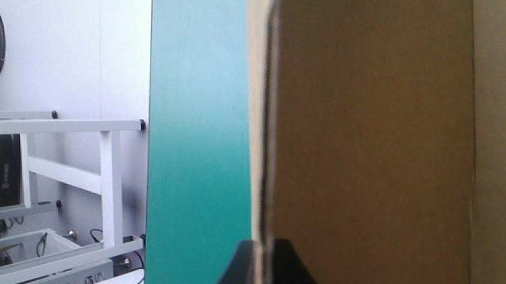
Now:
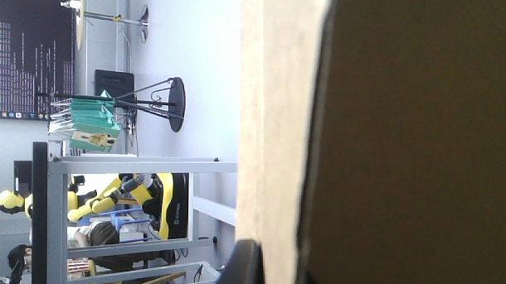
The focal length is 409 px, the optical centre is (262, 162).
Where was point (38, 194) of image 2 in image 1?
out of view
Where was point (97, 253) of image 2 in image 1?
out of view
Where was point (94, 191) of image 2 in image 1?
out of view
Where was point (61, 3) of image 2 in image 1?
out of view
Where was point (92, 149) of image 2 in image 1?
out of view
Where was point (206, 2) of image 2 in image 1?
out of view
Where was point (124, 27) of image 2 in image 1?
out of view
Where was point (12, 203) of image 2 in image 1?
out of view
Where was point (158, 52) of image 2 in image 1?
out of view
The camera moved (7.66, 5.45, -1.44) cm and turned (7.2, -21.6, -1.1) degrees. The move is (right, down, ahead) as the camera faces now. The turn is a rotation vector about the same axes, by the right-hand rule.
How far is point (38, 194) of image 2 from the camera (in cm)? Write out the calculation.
Same point in image 1: out of view, so can't triangulate
Depth ≈ 143.8 cm
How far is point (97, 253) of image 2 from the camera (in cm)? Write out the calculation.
Same point in image 1: out of view, so can't triangulate
Depth ≈ 242.9 cm
